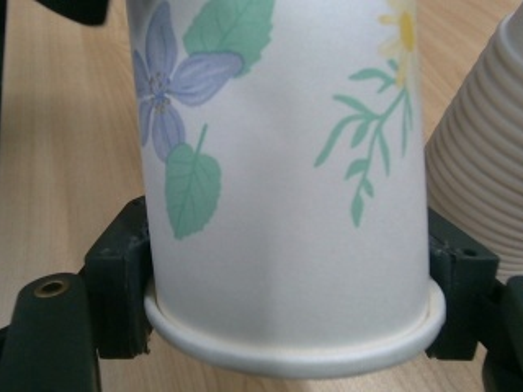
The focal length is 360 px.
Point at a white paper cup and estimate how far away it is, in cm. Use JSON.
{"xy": [295, 294], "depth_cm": 5.5}
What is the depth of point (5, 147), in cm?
22.5
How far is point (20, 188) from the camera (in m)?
0.204
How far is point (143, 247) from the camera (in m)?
0.073
